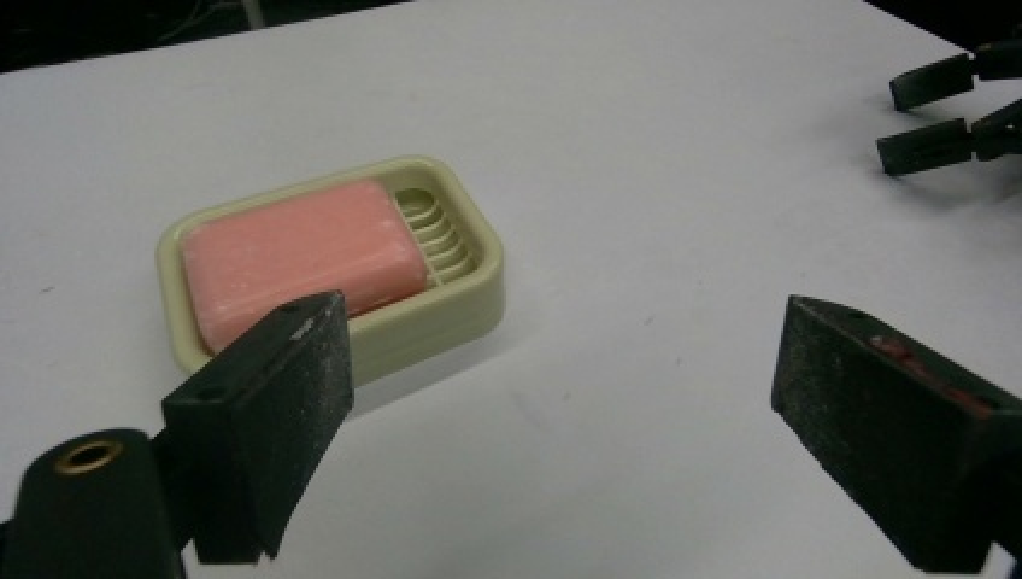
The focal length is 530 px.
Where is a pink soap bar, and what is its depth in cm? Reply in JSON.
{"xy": [321, 242], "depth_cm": 18.7}
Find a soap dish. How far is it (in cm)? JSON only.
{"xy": [449, 314], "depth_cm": 20.0}
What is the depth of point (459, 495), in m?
0.180
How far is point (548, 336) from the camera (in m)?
0.222
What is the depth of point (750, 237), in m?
0.268
